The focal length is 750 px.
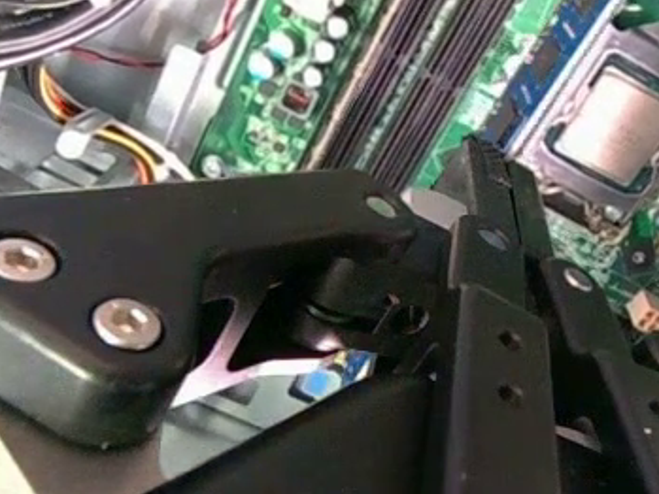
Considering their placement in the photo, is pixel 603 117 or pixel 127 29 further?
pixel 127 29

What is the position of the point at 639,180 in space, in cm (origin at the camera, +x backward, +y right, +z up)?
(-24.0, 10.4, 2.3)

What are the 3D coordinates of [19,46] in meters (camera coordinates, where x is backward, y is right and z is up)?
(-0.192, -0.075, 0.049)

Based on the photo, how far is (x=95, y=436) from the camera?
7.6cm

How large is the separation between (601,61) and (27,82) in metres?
0.171

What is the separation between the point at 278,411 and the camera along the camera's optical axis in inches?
13.14

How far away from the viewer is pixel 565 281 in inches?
4.87

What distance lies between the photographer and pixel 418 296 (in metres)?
0.114

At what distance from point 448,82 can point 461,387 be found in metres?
0.170

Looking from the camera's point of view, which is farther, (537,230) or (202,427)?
(202,427)

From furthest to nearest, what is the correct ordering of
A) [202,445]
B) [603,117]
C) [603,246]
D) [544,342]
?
[202,445], [603,246], [603,117], [544,342]

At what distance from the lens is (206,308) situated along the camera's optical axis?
0.337 feet

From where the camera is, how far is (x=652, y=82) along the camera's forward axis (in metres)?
0.225

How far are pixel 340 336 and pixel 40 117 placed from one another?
0.570 ft

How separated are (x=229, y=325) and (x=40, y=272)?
29mm

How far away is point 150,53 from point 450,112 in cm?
10.6

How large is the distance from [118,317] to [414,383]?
0.035 m

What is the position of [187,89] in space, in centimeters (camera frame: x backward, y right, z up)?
(-25.7, -4.6, 5.3)

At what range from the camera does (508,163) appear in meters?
0.162

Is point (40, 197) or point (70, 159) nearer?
point (40, 197)

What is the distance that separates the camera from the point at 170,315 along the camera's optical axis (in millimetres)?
81

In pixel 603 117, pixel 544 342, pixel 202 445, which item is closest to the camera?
pixel 544 342

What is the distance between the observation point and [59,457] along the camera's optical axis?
0.076 meters
